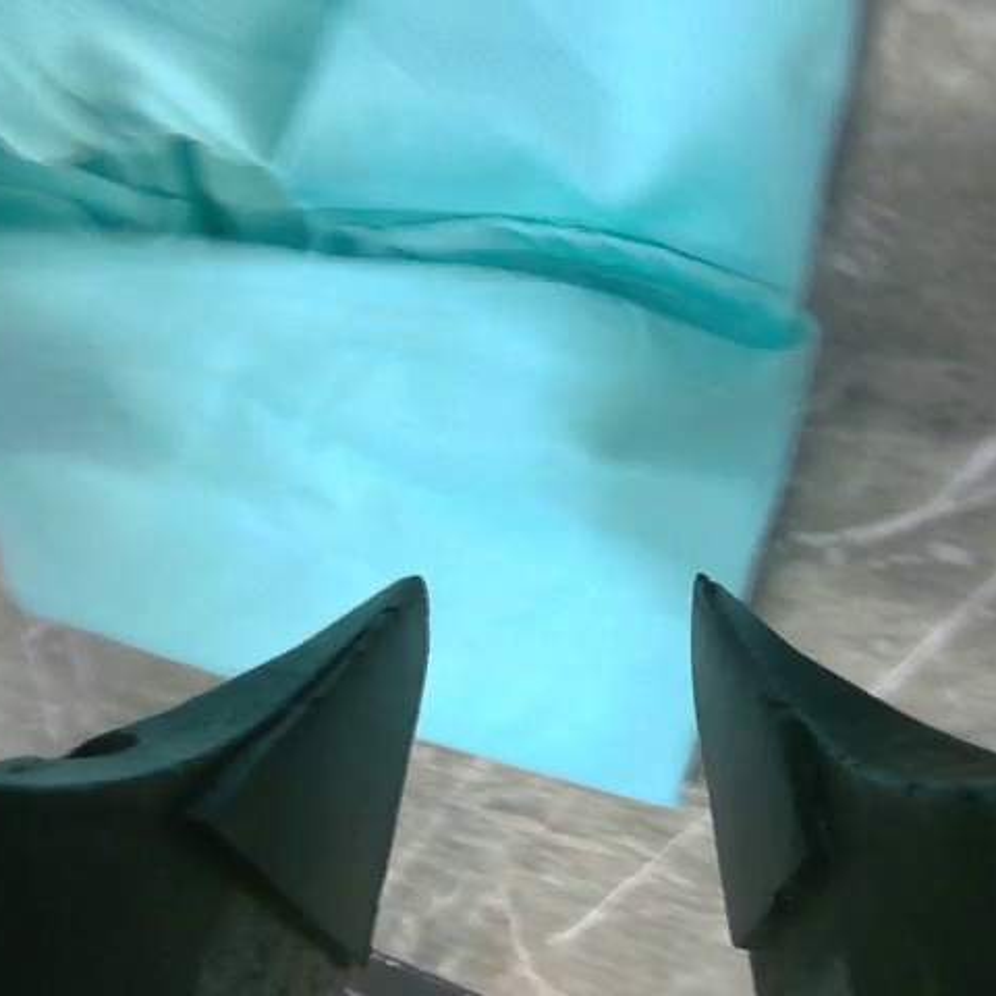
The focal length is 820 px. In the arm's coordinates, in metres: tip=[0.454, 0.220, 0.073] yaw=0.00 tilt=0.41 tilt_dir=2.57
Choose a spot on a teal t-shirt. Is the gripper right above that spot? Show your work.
Teal t-shirt: at (426, 416)
Spot straight below the gripper: (622, 479)
Error right in the image ≈ -0.046 m
Error up in the image ≈ 0.007 m
Image right, in the arm's axes = (cos(yaw), sin(yaw)) = (cos(0.00), sin(0.00)) = (1.000, 0.000)
Image up, in the arm's axes = (-sin(yaw), cos(yaw)) = (0.000, 1.000)
Move = error right · image right + error up · image up = -0.046 · (1.000, 0.000) + 0.007 · (0.000, 1.000) = (-0.046, 0.007) m
New position = tip + move = (0.454, 0.220) + (-0.046, 0.007) = (0.408, 0.227) m
Distance to move = √((-0.046)² + 0.007²) = 0.047 m
Lined up (within 0.02 m)? 0.047 ≥ 0.02, so no
